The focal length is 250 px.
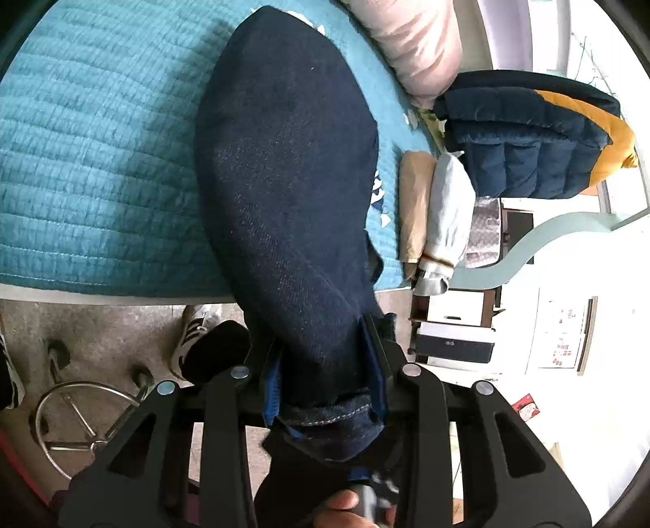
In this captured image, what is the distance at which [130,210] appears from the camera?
0.376 ft

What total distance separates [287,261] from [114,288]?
4.59 inches

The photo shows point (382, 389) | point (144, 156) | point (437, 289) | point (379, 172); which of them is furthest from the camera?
point (437, 289)

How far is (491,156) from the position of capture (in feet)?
1.956

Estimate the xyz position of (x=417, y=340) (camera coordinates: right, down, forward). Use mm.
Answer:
(836, 709, 2074)

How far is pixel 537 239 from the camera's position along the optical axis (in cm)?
78.2

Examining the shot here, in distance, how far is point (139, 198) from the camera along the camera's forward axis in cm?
11.9

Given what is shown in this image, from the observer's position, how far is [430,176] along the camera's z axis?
0.439m

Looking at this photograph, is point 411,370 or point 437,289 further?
point 437,289

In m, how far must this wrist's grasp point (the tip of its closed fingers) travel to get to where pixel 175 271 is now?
0.105

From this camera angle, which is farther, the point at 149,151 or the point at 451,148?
the point at 451,148

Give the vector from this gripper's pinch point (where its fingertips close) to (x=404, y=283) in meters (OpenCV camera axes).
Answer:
(0.167, 0.009, 0.376)

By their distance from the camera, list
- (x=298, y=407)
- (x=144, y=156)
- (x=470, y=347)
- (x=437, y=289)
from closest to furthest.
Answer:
1. (x=298, y=407)
2. (x=144, y=156)
3. (x=437, y=289)
4. (x=470, y=347)

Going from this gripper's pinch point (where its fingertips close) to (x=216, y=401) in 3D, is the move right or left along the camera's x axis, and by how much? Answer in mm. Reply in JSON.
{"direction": "left", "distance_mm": 32}

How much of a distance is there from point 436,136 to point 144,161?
0.944 meters

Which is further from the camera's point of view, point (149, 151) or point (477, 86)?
point (477, 86)

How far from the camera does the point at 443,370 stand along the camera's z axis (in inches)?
85.58

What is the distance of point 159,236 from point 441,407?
0.555ft

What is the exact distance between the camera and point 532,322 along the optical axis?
1.701 meters

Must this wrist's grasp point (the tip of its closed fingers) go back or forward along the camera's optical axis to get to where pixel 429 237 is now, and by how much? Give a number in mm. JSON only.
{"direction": "forward", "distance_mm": 317}

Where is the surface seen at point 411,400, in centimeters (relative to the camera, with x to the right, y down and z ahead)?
(2.6, 4.2, 6.4)

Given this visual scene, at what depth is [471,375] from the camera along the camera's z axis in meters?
2.018

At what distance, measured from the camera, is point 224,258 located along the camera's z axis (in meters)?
0.100

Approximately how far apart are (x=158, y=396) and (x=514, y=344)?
262.9 cm

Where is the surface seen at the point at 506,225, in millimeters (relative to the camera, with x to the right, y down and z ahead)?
(1734, -356, 1915)

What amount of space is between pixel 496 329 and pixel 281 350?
96.23 inches

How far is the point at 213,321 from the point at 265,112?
536 millimetres
